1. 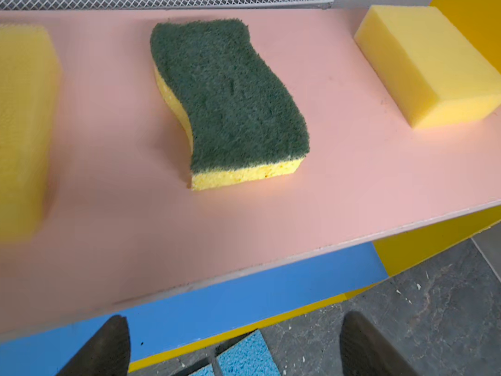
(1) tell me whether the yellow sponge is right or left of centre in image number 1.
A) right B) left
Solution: A
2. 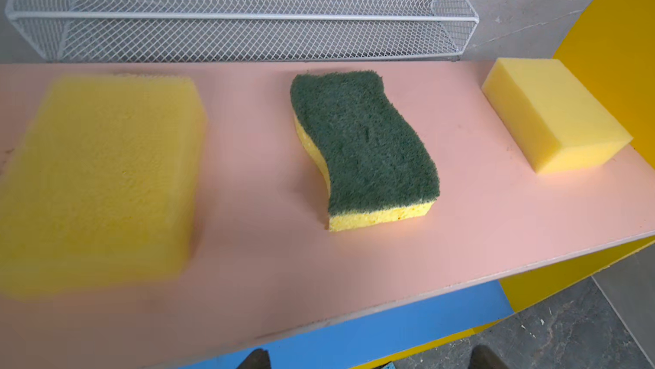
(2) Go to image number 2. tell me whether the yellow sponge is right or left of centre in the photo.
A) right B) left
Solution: A
